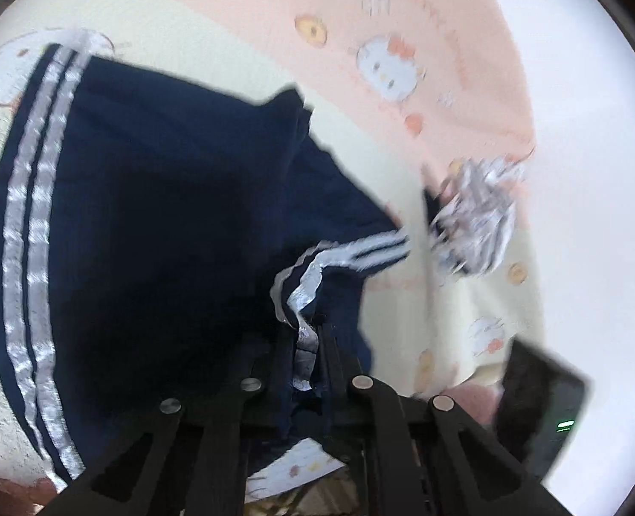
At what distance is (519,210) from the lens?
0.626 meters

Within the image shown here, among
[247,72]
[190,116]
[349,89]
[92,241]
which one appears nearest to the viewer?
[92,241]

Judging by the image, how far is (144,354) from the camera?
3.81 inches

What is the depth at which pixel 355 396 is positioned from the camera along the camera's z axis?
7.5 cm

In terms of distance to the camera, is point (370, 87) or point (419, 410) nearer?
point (419, 410)

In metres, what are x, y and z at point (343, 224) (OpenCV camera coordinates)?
(0.023, -0.028, 0.225)

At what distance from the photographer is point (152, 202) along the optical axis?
11.3cm

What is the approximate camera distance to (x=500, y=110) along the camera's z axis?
504 mm

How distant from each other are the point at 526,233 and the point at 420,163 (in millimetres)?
413

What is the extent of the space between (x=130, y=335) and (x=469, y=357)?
70.6 cm

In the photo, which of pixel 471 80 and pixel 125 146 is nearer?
pixel 125 146

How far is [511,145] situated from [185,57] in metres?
0.879

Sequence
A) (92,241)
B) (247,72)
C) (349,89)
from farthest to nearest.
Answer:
(349,89), (247,72), (92,241)

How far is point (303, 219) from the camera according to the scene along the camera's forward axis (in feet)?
0.638

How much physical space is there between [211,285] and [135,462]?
0.102 m

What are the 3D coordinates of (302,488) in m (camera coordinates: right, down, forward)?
(-0.009, 0.183, 0.149)

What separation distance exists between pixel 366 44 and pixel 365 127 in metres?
0.207

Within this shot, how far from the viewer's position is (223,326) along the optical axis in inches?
5.10

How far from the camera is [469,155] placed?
2.111 ft

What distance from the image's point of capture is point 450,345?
0.429 meters

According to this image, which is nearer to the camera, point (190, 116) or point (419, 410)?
point (419, 410)

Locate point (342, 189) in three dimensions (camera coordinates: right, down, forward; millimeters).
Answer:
(24, -63, 239)

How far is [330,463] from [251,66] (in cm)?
36.8
